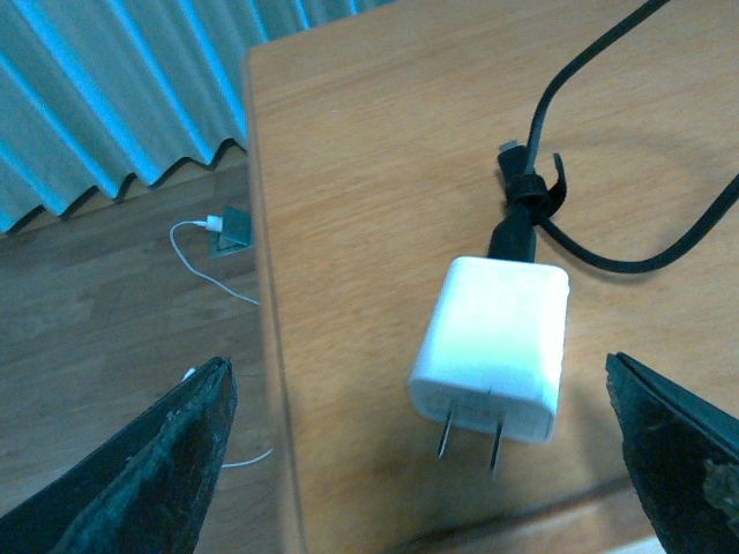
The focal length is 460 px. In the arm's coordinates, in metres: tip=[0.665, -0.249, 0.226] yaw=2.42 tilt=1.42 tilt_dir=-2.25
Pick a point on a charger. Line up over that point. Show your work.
Charger: pixel (494, 347)
Spot straight below the gripper: (434, 485)
Offset right in the picture ≈ 0.022 m
Offset up in the picture ≈ 0.019 m
Picture right, in the arm's axes = (cos(yaw), sin(yaw)) = (cos(2.42), sin(2.42)) = (-0.751, 0.661)
Picture up, in the arm's axes = (-sin(yaw), cos(yaw)) = (-0.661, -0.751)
Move = offset right * picture right + offset up * picture up = 0.022 * (-0.751, 0.661) + 0.019 * (-0.661, -0.751) = (-0.029, 0.000) m
Goal = tip + move = (0.665, -0.249) + (-0.029, 0.000) = (0.636, -0.249) m
Length of the move = sqrt((-0.029)^2 + 0.000^2) = 0.029 m
Lined up before the move (within 0.02 m)? 0.029 >= 0.02, so no
